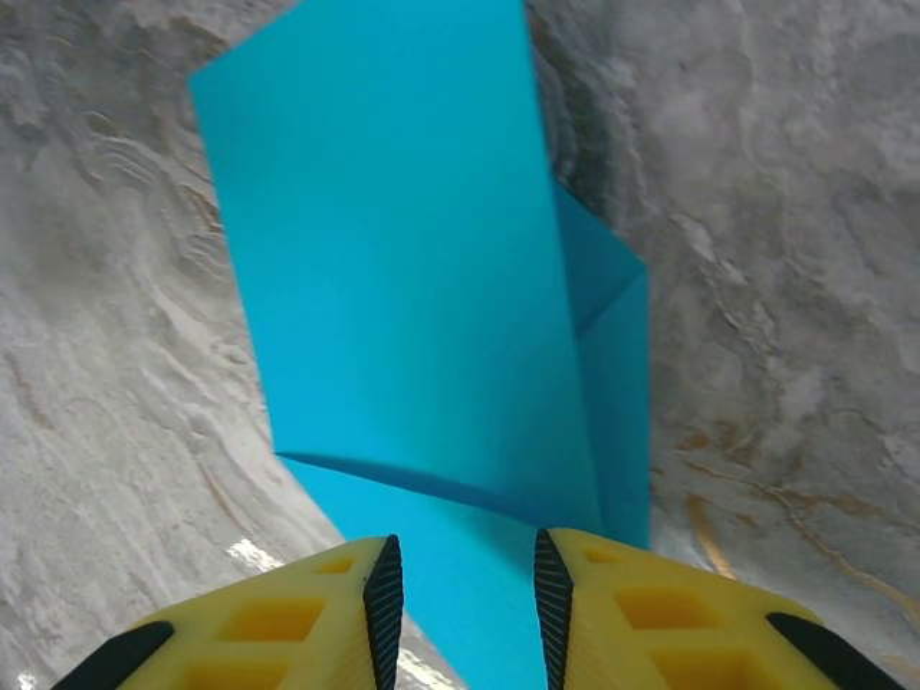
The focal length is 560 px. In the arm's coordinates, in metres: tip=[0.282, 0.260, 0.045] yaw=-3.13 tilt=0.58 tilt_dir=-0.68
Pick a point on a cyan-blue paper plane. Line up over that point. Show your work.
Cyan-blue paper plane: at (446, 315)
Going straight down, the gripper lands at: (502, 525)
Error right in the image ≈ -0.008 m
Error up in the image ≈ 0.040 m
Image right, in the arm's axes = (cos(yaw), sin(yaw)) = (cos(-3.13), sin(-3.13)) = (-1.000, -0.012)
Image up, in the arm's axes = (-sin(yaw), cos(yaw)) = (0.012, -1.000)
Move = error right · image right + error up · image up = -0.008 · (-1.000, -0.012) + 0.040 · (0.012, -1.000) = (0.008, -0.040) m
Goal = tip + move = (0.282, 0.260) + (0.008, -0.040) = (0.290, 0.220) m
Distance to move = √(0.008² + (-0.040)²) = 0.041 m
Already lined up (within 0.02 m)? 0.041 ≥ 0.02, so no
